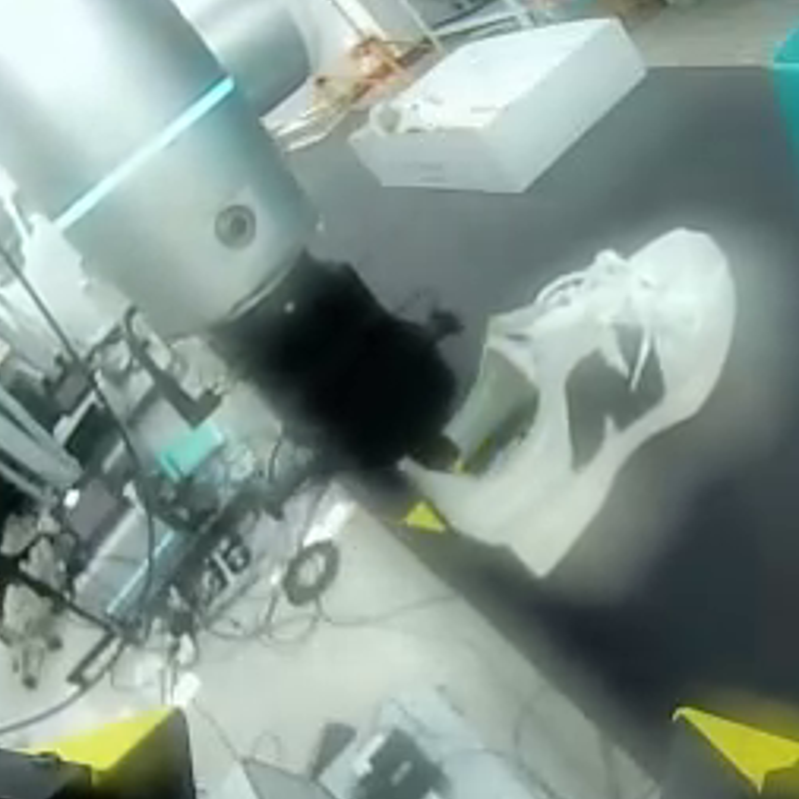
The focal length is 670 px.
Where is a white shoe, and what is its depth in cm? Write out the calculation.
Position in the image: (595, 367)
Opposite edges: (507, 314), (644, 440)
Span in the image = √((644 − 507)² + (440 − 314)²) = 186 px
Real span ≈ 12.0 cm
Depth = focal length × real span ÷ span in the image = 670 × 12.0 ÷ 186 = 43.2 cm
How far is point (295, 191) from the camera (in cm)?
25.8
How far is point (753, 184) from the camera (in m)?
0.527
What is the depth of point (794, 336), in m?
0.419
